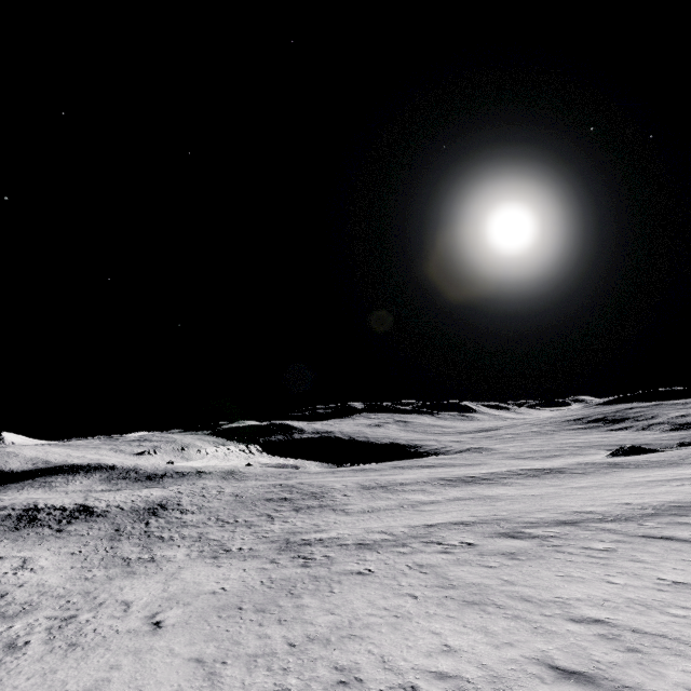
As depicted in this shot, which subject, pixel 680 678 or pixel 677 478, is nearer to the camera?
pixel 680 678

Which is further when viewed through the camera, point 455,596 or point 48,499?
point 48,499

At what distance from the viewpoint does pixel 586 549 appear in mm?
14836

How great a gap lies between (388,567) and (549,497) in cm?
2188

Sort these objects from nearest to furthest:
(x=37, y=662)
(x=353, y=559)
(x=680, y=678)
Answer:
(x=680, y=678)
(x=37, y=662)
(x=353, y=559)

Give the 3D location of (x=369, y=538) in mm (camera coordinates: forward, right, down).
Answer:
(22594, 1589, 12603)

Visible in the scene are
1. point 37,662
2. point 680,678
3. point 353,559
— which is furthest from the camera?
point 353,559

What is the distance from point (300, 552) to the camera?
21.4m

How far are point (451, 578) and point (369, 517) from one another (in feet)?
62.1

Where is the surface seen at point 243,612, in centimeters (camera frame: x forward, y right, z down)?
(1282, -379, 992)

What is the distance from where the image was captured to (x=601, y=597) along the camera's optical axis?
1032 cm

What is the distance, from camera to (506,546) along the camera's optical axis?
1656 cm

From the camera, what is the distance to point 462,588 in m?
12.2

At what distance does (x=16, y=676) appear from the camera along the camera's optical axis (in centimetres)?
1011

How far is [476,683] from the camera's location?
7.15 meters

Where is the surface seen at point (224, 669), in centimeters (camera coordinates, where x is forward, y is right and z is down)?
(895, -314, 840)

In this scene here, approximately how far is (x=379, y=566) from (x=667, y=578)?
10.5 m

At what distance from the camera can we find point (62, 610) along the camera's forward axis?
16.7 meters

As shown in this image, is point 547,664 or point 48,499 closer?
point 547,664

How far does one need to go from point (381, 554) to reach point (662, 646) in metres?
12.5

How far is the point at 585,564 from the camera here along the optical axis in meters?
13.2

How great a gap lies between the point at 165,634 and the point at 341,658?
7.09 meters

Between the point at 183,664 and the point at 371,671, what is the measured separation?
17.8 ft
